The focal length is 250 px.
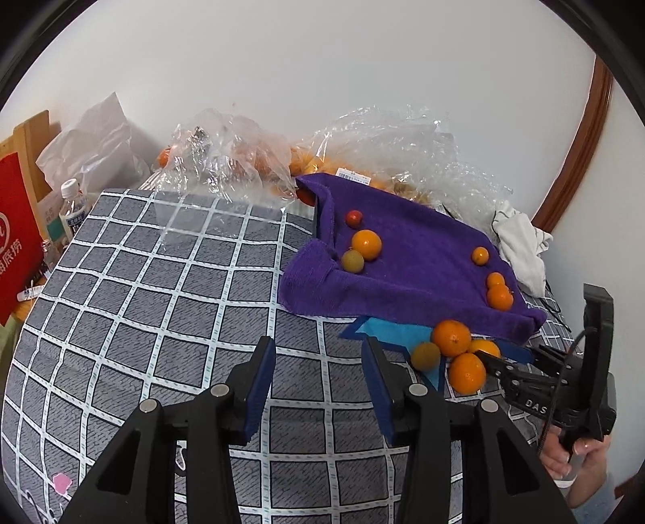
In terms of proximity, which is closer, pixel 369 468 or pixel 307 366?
pixel 369 468

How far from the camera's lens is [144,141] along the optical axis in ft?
1.25

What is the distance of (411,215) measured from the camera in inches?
14.51

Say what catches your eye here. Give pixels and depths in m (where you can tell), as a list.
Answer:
- white wall [323,81]: 0.343 m
- clear water bottle [75,210]
- red paper bag [12,238]

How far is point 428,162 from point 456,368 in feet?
1.29

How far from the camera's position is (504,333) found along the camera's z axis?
0.25m

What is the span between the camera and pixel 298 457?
0.13m

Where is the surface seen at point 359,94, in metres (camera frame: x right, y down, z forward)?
(0.077, -0.346, 0.362)

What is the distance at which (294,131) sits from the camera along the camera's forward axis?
410 mm

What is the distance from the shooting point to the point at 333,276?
198 mm

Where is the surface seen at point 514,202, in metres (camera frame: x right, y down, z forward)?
(0.558, -0.220, 0.514)

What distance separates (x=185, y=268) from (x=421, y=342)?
0.23 meters

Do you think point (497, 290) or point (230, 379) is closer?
point (230, 379)

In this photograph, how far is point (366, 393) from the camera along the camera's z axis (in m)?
0.17

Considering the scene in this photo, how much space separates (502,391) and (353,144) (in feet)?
1.42

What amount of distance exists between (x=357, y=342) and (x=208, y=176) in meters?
0.26

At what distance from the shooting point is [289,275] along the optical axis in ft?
0.64
